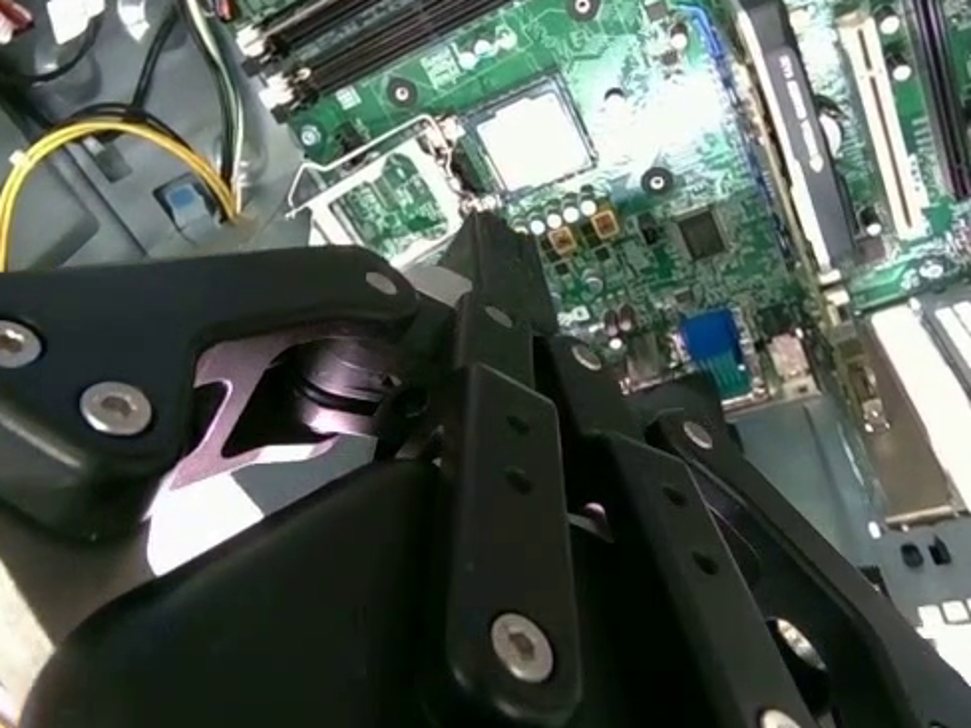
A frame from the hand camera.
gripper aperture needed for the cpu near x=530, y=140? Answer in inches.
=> That'd be about 1.5 inches.
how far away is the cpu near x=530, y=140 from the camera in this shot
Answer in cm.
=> The camera is 30.4 centimetres from the cpu near x=530, y=140.
